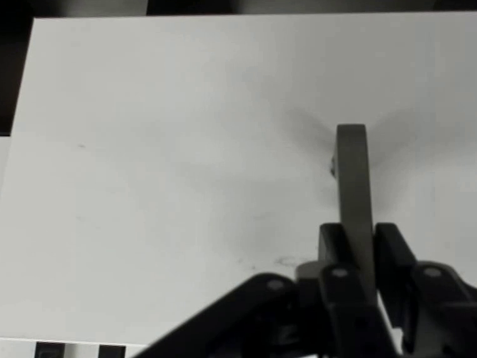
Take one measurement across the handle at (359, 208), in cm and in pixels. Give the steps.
True size ≈ 1.2 cm
Endpoints: (339, 210), (371, 208)
Size in pixels = √((371 - 339)² + (210 - 208)²) = 32 px
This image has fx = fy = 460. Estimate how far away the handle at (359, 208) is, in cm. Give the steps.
Depth = focal length × true size / size in pixels = 460 × 1.2 / 32 = 17.2 cm
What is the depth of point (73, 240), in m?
0.207
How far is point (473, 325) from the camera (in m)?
0.097
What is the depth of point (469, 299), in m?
0.115
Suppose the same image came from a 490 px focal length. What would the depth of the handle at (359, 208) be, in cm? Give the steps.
Depth = focal length × true size / size in pixels = 490 × 1.2 / 32 = 18.4 cm
